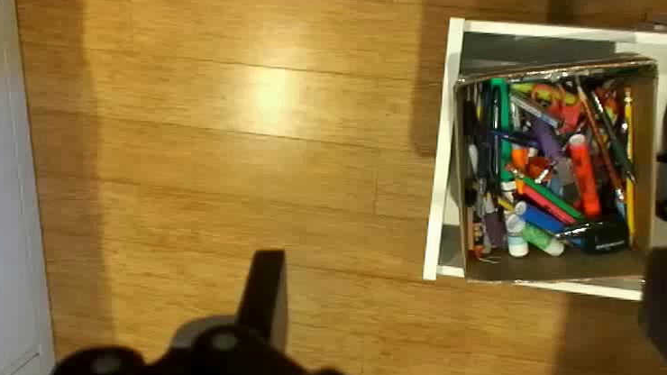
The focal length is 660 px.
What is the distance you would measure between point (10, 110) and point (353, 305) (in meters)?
0.825

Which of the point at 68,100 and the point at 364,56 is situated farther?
the point at 68,100

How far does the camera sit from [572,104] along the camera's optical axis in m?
0.729

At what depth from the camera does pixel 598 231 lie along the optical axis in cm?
76.2

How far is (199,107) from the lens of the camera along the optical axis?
1364 millimetres

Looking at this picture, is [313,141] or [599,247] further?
[313,141]

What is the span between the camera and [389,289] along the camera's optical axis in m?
1.405

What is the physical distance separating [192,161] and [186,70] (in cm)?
19.0

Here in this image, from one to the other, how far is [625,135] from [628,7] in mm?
521

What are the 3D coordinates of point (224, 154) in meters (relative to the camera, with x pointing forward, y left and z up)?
(1.381, 0.226, 0.068)

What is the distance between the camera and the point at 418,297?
4.587ft

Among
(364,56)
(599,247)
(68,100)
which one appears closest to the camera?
(599,247)

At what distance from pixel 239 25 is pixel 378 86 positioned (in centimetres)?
29.7

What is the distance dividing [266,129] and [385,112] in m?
0.246

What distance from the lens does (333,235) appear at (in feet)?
4.566

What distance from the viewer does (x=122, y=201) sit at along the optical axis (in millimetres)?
1459

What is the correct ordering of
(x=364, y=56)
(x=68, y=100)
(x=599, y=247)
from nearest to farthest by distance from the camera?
(x=599, y=247) → (x=364, y=56) → (x=68, y=100)

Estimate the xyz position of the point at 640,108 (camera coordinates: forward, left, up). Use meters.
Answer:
(0.705, -0.327, 0.084)

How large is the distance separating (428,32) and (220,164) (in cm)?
50.2

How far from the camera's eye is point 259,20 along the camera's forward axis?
129.2 cm

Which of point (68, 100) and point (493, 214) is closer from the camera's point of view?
point (493, 214)

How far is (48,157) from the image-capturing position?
1.464 meters

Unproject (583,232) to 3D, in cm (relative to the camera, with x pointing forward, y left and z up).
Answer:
(76.6, -29.1, -5.2)
